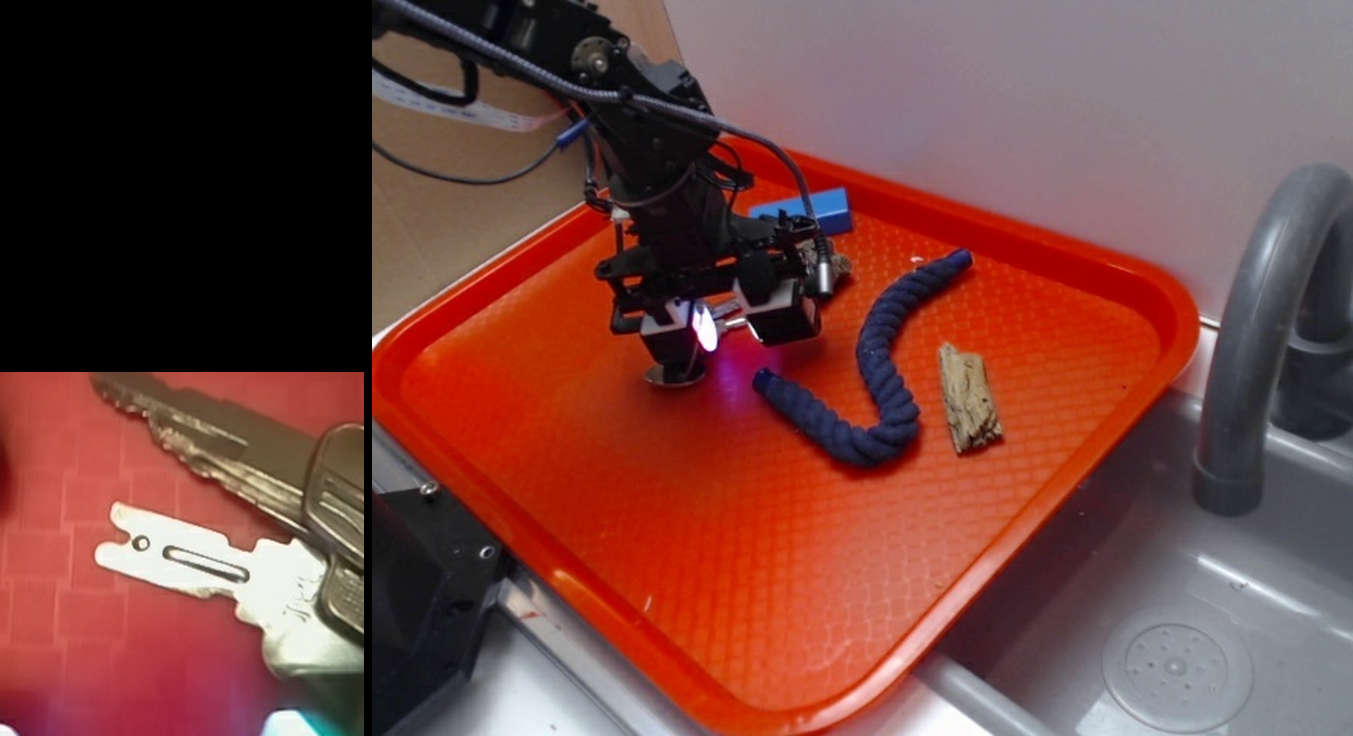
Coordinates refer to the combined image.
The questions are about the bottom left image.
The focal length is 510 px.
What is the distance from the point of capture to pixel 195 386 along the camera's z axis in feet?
0.25

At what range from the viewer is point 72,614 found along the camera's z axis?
0.231 ft

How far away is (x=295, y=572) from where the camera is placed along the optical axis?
0.07 m

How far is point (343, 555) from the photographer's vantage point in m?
0.07

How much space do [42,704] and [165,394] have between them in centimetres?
4.7

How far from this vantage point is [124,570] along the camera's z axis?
7.1 cm

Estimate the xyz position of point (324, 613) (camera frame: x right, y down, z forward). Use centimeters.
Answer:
(1.8, 0.8, 6.8)

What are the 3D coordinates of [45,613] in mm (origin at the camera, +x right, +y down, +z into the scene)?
(-19, 8, 70)

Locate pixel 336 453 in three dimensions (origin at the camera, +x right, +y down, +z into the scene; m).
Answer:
(0.021, -0.014, 0.071)

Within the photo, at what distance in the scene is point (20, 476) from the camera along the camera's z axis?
73 mm

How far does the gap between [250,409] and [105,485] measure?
0.02m

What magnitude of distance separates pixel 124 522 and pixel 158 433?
0.55 inches

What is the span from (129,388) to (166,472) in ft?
0.05

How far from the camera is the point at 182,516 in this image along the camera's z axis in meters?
0.07

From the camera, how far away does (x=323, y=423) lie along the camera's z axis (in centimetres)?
7.5

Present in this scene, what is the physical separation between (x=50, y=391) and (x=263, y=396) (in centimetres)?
3.2

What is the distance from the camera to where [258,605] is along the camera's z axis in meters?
0.07
